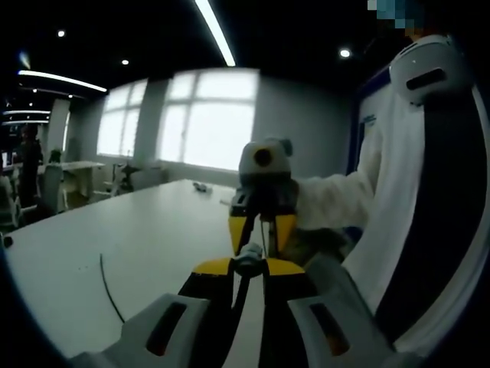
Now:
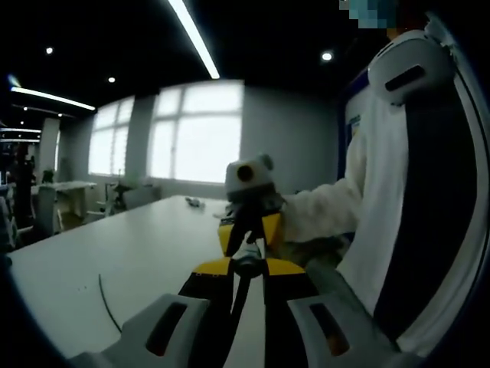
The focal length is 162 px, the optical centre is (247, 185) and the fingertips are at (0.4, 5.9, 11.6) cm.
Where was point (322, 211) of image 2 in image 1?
[333, 200]
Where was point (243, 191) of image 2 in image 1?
[259, 175]
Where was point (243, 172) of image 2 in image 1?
[260, 156]
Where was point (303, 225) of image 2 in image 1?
[312, 211]
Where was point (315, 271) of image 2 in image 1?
[319, 265]
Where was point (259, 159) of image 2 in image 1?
[278, 144]
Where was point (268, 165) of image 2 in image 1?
[287, 150]
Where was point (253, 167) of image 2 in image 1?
[272, 151]
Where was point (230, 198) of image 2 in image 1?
[243, 183]
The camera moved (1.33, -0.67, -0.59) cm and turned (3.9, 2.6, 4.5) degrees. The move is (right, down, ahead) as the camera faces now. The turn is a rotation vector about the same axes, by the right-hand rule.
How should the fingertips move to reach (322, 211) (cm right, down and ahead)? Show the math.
Same point in image 1: (333, 200)
Lens distortion: small
Without the rotation = (333, 200) rotated by (-3.9, -2.6, -4.5) degrees = (326, 204)
Disparity in y = 204 - 211 = -7 px, too small to triangulate
Depth ≈ 31.6 cm
Right of the camera ≈ 16.1 cm
Down from the camera ≈ 5.5 cm
Offset = (right, down, depth) - fingertips = (16.1, 5.5, 31.6) - (0.4, 5.9, 11.6) = (15.7, -0.4, 20.0) cm
Between the fingers? no
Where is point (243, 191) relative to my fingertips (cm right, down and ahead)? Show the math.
Same point in image 1: (259, 175)
Lens distortion: small
Without the rotation = (259, 175) rotated by (-3.9, -2.6, -4.5) degrees = (251, 185)
Disparity in x = 251 - 243 = 8 px, too small to triangulate
Depth ≈ 24.0 cm
Right of the camera = (x - centre x) * depth / focal length = (243 - 247) * 24.0 / 162 = -0.6 cm
Down from the camera = (y - centre y) * depth / focal length = (191 - 185) * 24.0 / 162 = 0.9 cm
Offset = (right, down, depth) - fingertips = (-0.6, 0.9, 24.0) - (0.4, 5.9, 11.6) = (-1.0, -5.0, 12.4) cm
Between the fingers? no
